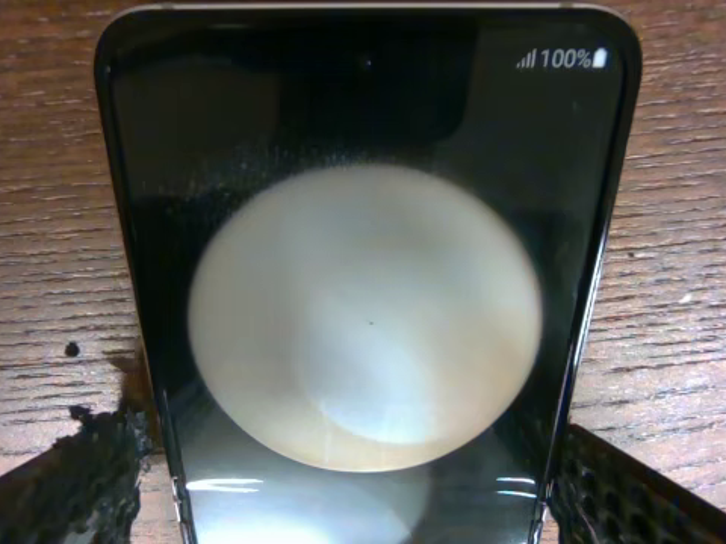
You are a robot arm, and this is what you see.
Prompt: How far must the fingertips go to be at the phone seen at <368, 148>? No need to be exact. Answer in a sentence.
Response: Measured at the fingertips, my distance to the phone seen at <368, 148> is 0.06 m.

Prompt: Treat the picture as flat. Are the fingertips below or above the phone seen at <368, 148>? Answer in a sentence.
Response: In the picture, the fingertips are below the phone seen at <368, 148>.

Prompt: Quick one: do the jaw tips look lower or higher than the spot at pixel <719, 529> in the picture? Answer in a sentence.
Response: The jaw tips are higher in the picture.

